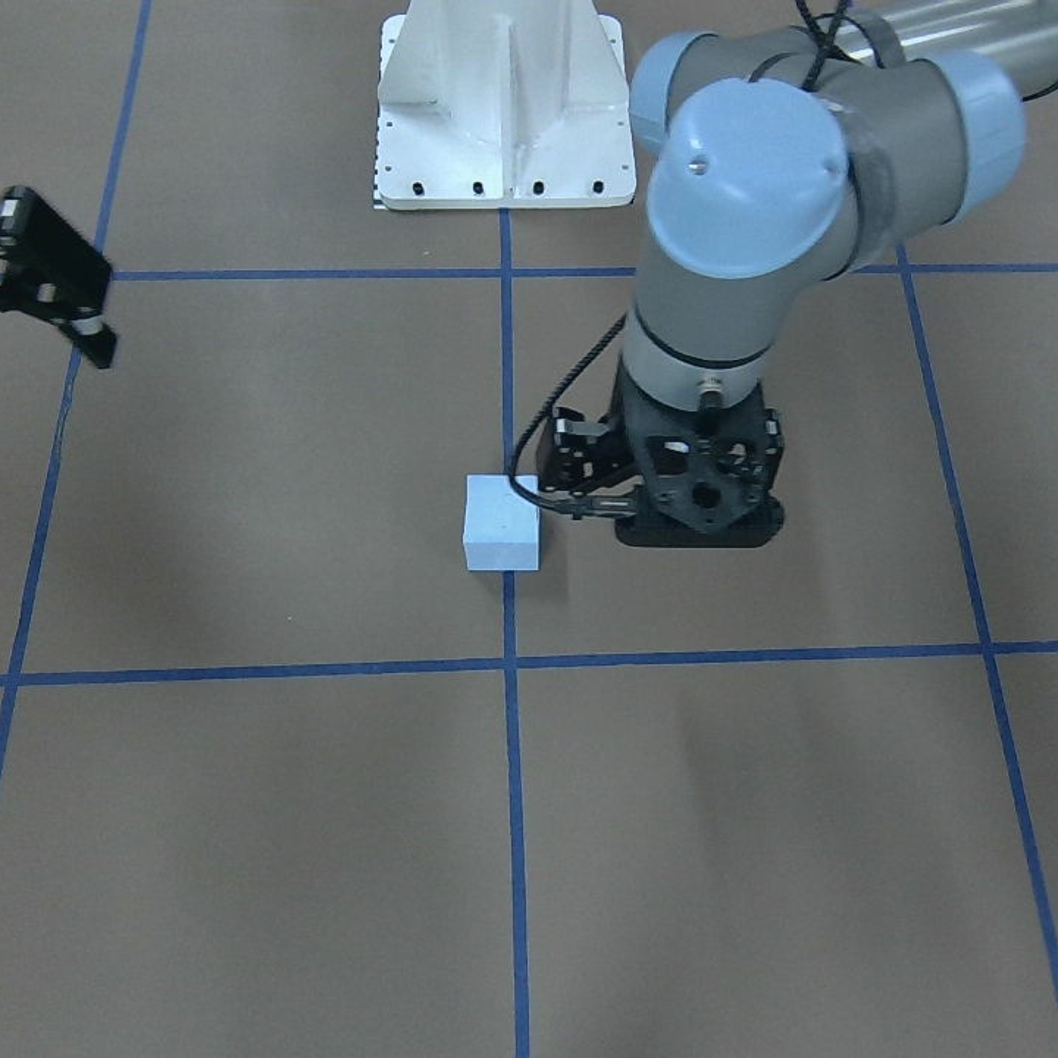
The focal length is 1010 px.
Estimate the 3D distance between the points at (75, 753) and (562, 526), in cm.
42.6
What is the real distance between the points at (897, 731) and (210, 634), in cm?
56.7
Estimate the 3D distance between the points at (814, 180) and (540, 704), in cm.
51.9
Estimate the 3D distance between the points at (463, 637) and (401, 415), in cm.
22.2
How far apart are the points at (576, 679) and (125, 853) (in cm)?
36.5
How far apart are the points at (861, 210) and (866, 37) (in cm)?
20.3
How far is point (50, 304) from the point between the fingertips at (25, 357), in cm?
7.4
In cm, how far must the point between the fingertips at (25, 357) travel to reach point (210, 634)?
34.8
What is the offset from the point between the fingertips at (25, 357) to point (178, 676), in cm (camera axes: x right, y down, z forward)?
-3.2, 20.7, 28.2
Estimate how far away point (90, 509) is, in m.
0.876
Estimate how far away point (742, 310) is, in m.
0.447
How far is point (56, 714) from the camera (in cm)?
80.1
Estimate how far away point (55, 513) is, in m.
0.873
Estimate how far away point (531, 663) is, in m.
0.835
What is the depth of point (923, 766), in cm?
81.4
